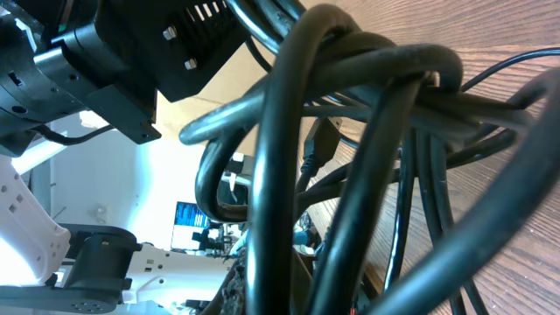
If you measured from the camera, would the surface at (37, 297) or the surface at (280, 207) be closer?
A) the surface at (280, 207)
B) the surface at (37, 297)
A
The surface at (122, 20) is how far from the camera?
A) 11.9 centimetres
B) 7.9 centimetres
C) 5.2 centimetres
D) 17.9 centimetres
A
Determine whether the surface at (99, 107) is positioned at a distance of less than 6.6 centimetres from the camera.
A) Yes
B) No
B
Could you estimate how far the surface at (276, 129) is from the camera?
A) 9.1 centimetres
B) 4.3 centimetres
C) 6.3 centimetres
C
